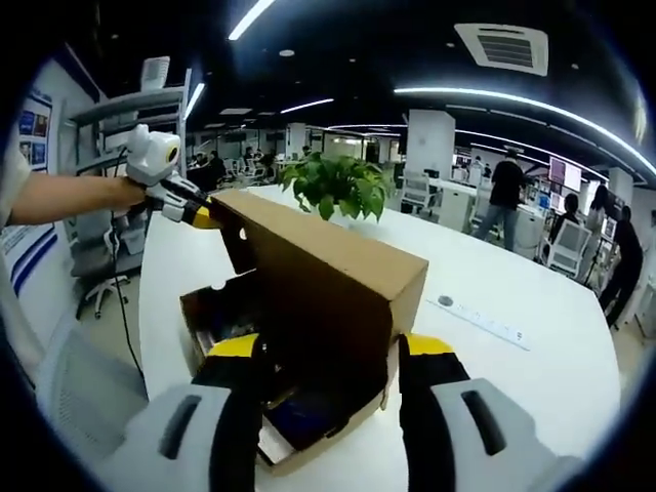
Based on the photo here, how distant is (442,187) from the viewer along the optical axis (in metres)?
2.747

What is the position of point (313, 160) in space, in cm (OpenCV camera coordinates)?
(-4.7, -25.0, 62.4)

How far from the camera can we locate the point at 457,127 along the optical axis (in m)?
4.624

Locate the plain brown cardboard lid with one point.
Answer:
(328,261)

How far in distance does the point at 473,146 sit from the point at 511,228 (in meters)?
3.955

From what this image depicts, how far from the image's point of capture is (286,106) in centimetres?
515.6

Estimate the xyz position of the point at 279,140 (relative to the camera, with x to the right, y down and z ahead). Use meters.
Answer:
(-1.527, -3.138, 6.047)

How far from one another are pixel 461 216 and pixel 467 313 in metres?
2.733

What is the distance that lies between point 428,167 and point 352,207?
5.191m

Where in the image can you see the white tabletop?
(533, 297)

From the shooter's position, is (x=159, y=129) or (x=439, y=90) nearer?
(x=159, y=129)

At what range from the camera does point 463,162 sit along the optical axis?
469.2 centimetres

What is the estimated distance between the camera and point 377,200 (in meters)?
0.673

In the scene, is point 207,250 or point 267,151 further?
point 267,151

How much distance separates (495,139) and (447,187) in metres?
3.577

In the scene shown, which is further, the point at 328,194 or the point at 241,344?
the point at 328,194

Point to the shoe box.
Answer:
[308, 432]

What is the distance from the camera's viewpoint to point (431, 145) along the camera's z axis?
15.337 feet

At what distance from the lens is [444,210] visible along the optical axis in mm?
2792

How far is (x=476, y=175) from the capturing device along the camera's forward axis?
413.7 cm
